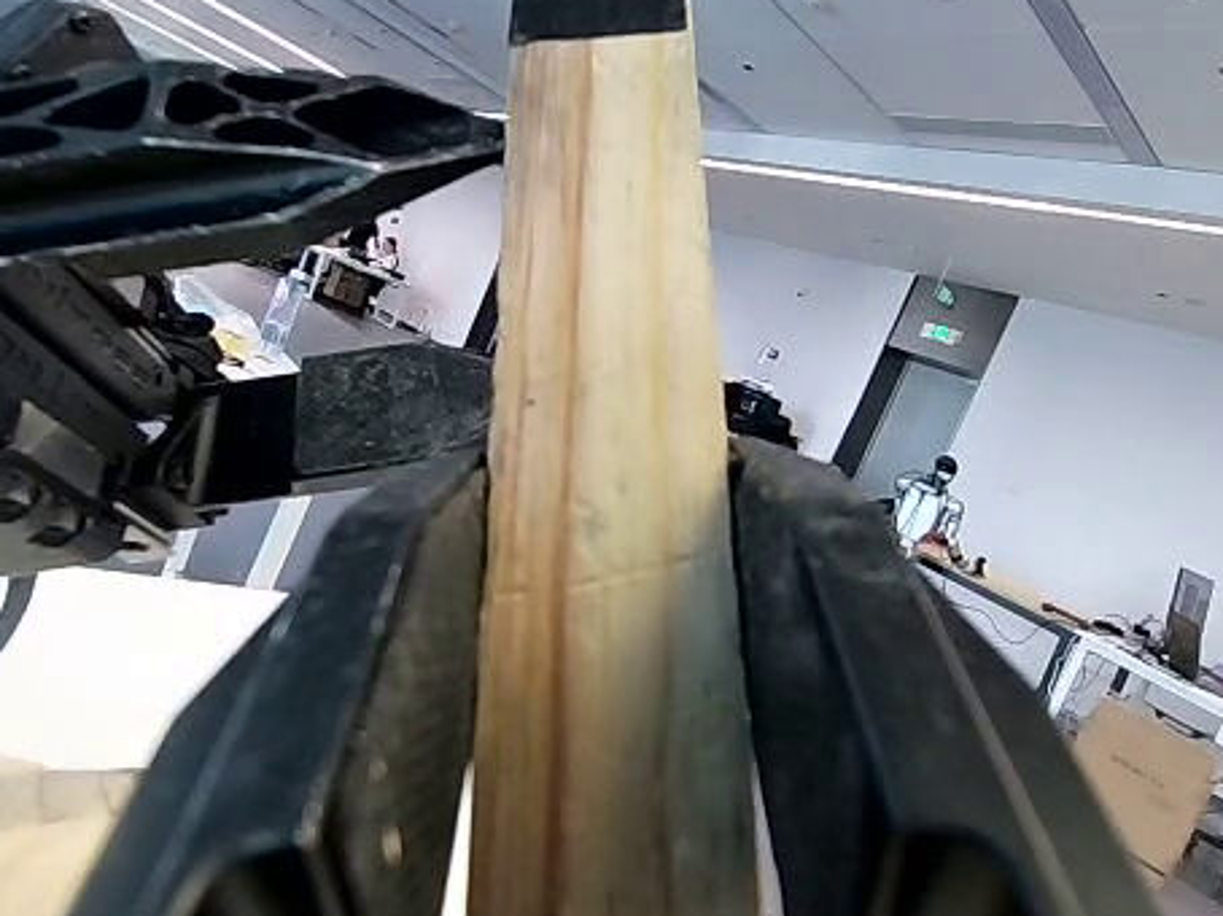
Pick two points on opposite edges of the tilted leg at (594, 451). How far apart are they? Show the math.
Actual size ≈ 2.6 cm
Edges: (488, 451), (728, 451)
Apparent size = 728 − 488 = 240 px
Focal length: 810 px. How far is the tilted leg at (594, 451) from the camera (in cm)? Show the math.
Depth = focal length × actual size ÷ apparent size = 810 × 2.6 ÷ 240 = 8.8 cm
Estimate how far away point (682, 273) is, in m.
0.096
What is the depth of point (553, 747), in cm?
7.7
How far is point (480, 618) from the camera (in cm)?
8.2
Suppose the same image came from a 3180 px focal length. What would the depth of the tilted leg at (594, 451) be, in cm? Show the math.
Depth = focal length × actual size ÷ apparent size = 3180 × 2.6 ÷ 240 = 34.5 cm
